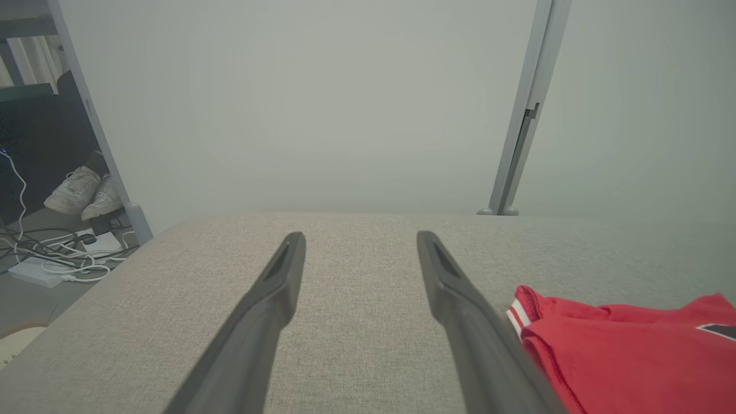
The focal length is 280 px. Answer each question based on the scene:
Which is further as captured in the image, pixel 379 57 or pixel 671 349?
pixel 379 57

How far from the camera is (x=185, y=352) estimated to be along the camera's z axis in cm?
22.5

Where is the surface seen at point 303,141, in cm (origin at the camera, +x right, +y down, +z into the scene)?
(-15.9, -18.8, 67.1)

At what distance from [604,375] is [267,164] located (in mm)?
706

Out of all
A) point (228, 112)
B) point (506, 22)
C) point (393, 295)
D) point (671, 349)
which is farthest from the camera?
point (228, 112)

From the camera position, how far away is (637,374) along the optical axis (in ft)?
0.549

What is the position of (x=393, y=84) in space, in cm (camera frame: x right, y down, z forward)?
(5.3, -29.6, 61.2)

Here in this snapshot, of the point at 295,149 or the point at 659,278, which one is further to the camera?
the point at 295,149

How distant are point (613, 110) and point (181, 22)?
97.1cm

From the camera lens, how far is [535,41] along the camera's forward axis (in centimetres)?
57.4

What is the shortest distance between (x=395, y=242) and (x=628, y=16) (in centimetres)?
70.0

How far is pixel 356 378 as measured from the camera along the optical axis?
206 millimetres

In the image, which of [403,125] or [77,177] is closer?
[403,125]

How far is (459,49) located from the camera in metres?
0.580

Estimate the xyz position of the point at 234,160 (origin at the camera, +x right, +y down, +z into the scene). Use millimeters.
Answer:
(-337, -146, 694)

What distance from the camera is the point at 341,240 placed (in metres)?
0.373

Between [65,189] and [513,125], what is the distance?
1402 mm

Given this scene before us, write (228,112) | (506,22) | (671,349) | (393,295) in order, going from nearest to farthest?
(671,349)
(393,295)
(506,22)
(228,112)

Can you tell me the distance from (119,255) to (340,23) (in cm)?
106.0

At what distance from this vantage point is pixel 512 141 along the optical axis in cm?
67.3

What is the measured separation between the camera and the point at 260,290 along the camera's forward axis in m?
0.077

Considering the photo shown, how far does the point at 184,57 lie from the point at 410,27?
1.581 ft

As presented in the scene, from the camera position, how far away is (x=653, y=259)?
34.3 centimetres
